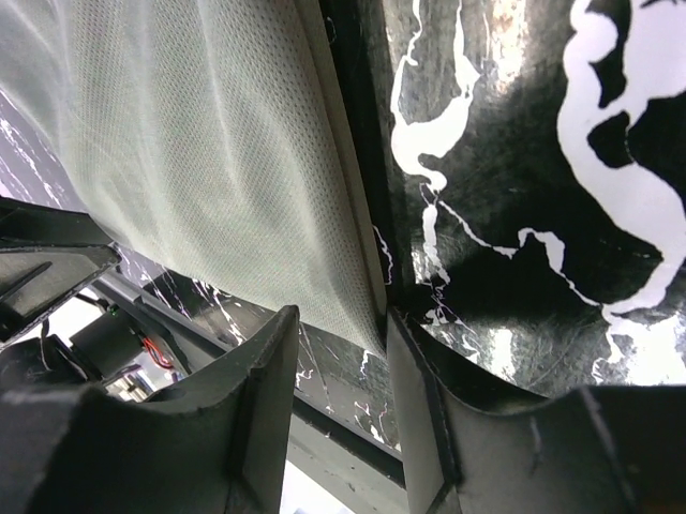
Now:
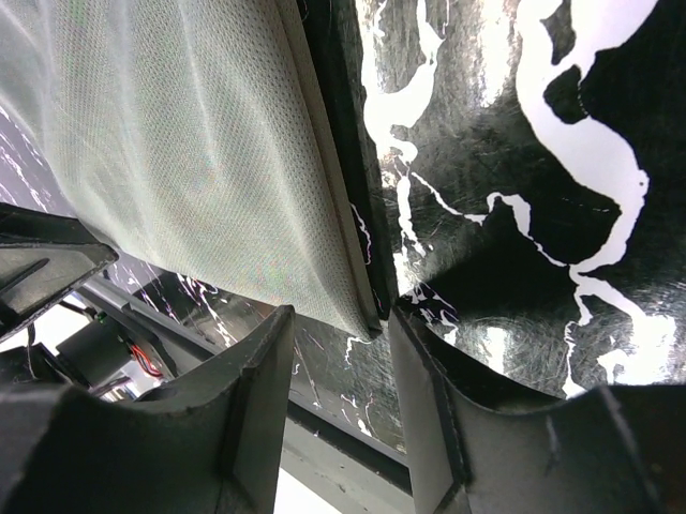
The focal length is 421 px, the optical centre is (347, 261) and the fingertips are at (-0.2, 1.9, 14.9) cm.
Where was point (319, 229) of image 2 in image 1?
[339, 249]
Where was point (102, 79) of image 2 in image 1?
[119, 90]
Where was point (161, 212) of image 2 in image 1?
[177, 223]
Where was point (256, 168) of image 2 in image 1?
[277, 188]
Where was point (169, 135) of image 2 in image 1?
[188, 150]
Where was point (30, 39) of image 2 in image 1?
[46, 44]
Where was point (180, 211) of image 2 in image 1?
[197, 223]
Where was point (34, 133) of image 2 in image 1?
[50, 137]
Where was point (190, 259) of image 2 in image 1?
[206, 268]
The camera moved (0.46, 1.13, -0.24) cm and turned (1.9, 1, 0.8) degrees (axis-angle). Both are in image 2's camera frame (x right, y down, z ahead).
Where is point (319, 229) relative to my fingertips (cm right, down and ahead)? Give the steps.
Match in image 1: (339, 249)
Lens distortion: small
With the camera's turn undone = (339, 249) rotated by (-1.9, -1, -0.8) degrees = (332, 263)
Shift in y = 263 - 229 = 34 px
Pixels from centre = 263 - 261 = 2 px
Depth = (focal length * move down - pixels from centre * move ahead) / shift = (421 * 1.13 - 2 * (-0.24)) / 34 = (475.73 - (-0.48)) / 34 = 476.21 / 34 = 14.0 cm
Right of the camera = (x - centre x) * depth / focal length = (319 - 347) * 14.0 / 421 = -0.9 cm
Down from the camera = (y - centre y) * depth / focal length = (229 - 261) * 14.0 / 421 = -1.1 cm
From the fingertips = (right, down, depth) - fingertips = (-0.9, -1.1, 14.0) - (-0.2, 1.9, 14.9) = (-0.7, -3.0, -0.9) cm
Between the fingers? no
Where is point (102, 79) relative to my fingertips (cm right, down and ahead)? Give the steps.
Match in image 1: (119, 90)
Lens distortion: small
With the camera's turn undone = (119, 90) rotated by (-1.9, -1, -0.8) degrees = (110, 108)
Shift in y = 108 - 79 = 29 px
Pixels from centre = 108 - 261 = -153 px
Depth = (focal length * move down - pixels from centre * move ahead) / shift = (421 * 1.13 - (-153) * (-0.24)) / 29 = (475.73 - 36.72) / 29 = 439.01 / 29 = 15.1 cm
Right of the camera = (x - centre x) * depth / focal length = (102 - 347) * 15.1 / 421 = -8.8 cm
Down from the camera = (y - centre y) * depth / focal length = (79 - 261) * 15.1 / 421 = -6.5 cm
From the fingertips = (right, down, depth) - fingertips = (-8.8, -6.5, 15.1) - (-0.2, 1.9, 14.9) = (-8.6, -8.4, 0.2) cm
Between the fingers? no
